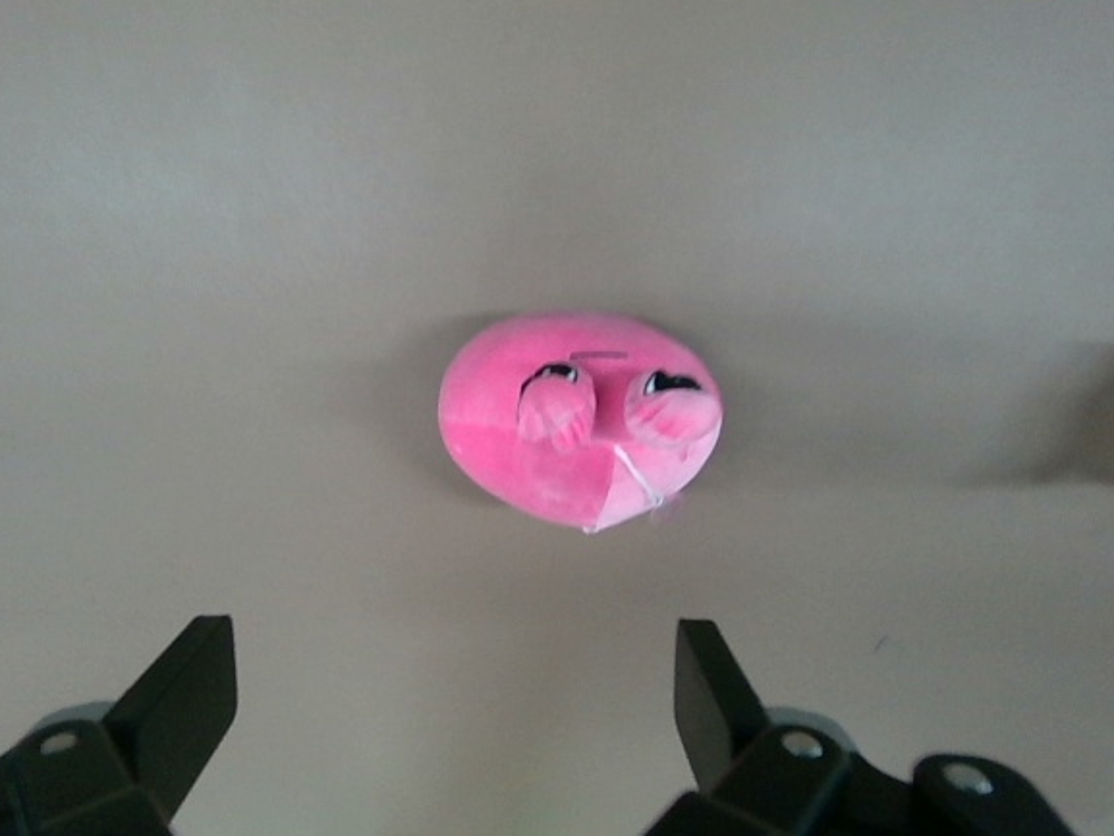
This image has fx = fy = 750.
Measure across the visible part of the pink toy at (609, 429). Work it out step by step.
Actual size ~ 18.1 cm
Edges: (457, 353), (696, 473)
Apparent size = sqrt((696 - 457)**2 + (473 - 353)**2) = 267 px
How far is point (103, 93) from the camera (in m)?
0.532
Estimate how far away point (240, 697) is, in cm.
62.2
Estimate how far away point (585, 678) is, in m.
0.634
